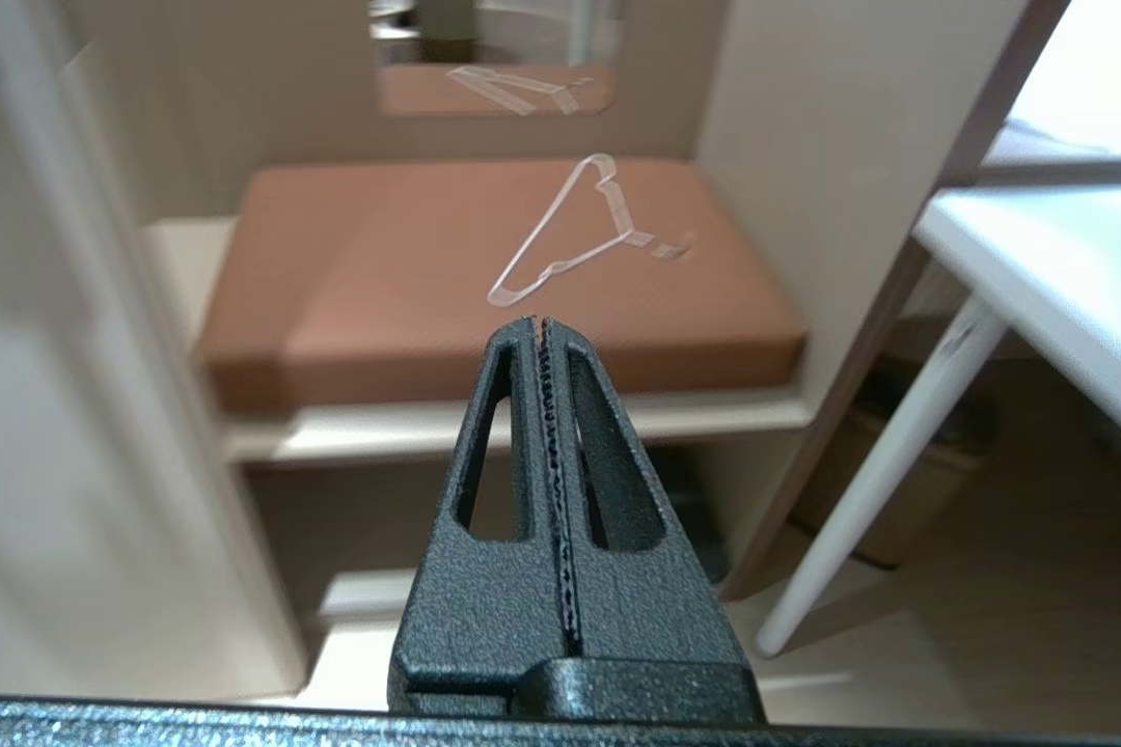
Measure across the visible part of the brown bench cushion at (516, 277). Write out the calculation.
Actual span ≈ 66.6 cm
Edge pixels: (210, 295), (764, 263)
Span in pixels = √((764 − 210)² + (295 − 263)²) = 555 px
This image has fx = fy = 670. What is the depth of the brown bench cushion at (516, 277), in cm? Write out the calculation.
Distance from the camera = focal length × actual span / span in pixels = 670 × 66.6 / 555 = 80.4 cm
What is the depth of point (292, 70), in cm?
90.6
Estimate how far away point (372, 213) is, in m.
0.892
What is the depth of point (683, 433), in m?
0.756
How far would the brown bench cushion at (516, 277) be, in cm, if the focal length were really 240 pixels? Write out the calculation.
Distance from the camera = focal length × actual span / span in pixels = 240 × 66.6 / 555 = 28.8 cm
